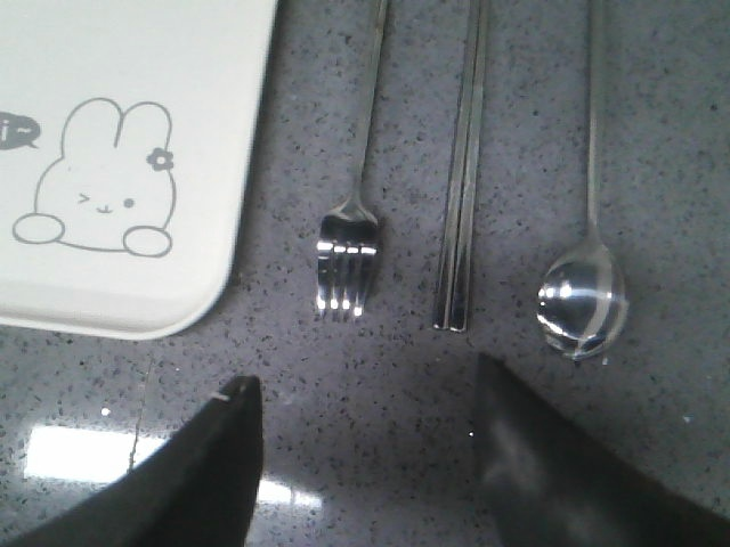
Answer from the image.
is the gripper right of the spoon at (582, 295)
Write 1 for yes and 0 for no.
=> 0
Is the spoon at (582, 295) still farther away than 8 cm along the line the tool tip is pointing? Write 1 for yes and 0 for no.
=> 1
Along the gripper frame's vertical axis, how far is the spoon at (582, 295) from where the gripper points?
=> 2.7 cm down
